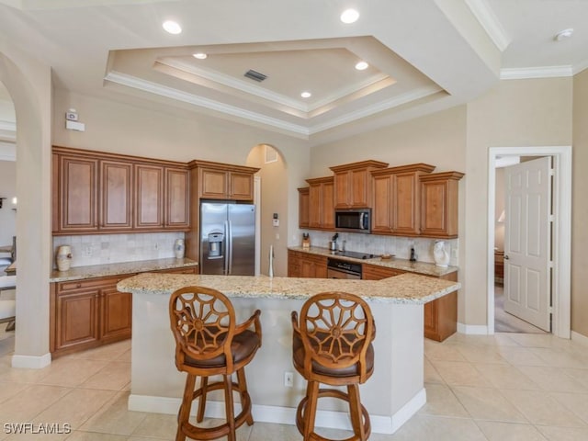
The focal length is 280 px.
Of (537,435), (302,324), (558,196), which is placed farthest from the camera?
(558,196)

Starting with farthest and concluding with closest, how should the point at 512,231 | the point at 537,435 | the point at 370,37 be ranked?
the point at 512,231 > the point at 370,37 > the point at 537,435

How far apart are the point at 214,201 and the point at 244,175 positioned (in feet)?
2.23

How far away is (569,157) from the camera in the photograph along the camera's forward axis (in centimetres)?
356

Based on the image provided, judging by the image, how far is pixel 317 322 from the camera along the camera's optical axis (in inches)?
84.7

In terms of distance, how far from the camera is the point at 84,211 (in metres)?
3.39

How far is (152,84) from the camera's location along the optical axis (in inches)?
145

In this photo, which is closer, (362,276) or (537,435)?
(537,435)

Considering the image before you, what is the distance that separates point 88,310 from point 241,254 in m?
1.99

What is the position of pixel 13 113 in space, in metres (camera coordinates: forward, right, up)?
(5.27, -5.21, 1.99)

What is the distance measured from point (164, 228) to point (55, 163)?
54.8 inches

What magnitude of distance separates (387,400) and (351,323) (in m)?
0.59

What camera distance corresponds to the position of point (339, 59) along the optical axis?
3402 mm

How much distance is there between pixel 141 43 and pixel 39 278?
2523mm

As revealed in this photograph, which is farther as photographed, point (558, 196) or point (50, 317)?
point (558, 196)

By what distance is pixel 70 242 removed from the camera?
3537mm

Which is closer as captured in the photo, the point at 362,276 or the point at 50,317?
the point at 50,317

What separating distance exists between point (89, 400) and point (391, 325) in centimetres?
256

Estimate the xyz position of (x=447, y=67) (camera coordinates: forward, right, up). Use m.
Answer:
(2.96, 1.60, 1.59)

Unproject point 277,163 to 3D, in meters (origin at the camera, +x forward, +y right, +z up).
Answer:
(6.20, -0.35, 1.25)

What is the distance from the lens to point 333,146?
5680 mm

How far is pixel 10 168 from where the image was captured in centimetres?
748

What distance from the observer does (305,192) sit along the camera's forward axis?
5.82m
